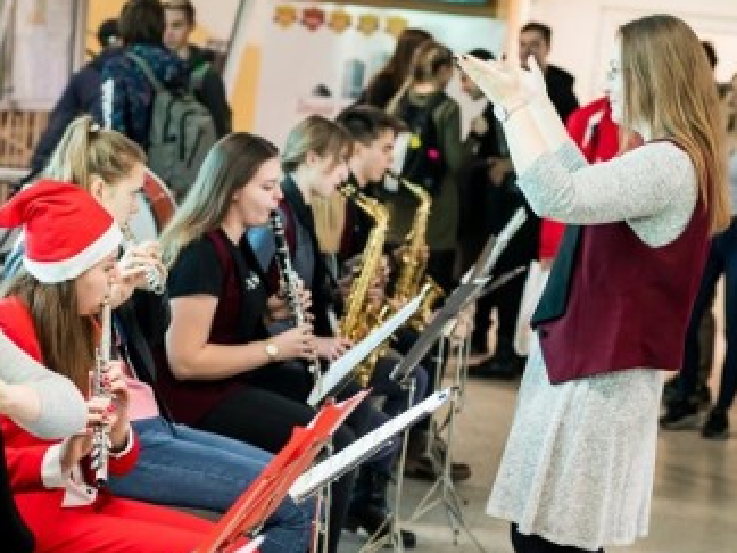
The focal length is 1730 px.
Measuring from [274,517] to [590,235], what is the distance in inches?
35.1

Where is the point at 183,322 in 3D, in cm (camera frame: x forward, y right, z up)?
(409, -44, -11)

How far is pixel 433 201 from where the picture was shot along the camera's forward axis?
25.4ft

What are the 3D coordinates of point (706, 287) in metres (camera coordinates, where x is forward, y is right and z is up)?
(8.01, 1.53, -0.05)

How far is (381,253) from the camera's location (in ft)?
17.5

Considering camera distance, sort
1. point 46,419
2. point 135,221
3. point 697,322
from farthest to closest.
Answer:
point 697,322 → point 135,221 → point 46,419

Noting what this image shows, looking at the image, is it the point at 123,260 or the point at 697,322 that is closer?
the point at 123,260

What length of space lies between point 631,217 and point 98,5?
7.78 m

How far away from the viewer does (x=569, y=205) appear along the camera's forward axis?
3292 millimetres

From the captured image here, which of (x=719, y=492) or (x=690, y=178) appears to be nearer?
(x=690, y=178)

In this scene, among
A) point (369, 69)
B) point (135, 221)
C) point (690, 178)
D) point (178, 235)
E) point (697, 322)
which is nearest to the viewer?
point (690, 178)

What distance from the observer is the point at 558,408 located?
140 inches

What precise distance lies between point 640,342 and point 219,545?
1239 millimetres

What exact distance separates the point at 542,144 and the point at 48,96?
5.24 metres

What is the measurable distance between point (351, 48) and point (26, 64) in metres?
2.85

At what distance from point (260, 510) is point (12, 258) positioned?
1.15 metres

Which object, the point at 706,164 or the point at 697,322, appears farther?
the point at 697,322

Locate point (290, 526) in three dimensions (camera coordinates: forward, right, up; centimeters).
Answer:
(368, -17, -53)

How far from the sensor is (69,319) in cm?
309

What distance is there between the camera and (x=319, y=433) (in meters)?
2.66

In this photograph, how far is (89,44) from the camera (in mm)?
10412

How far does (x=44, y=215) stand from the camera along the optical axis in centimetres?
310

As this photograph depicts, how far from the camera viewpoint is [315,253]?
5059 mm
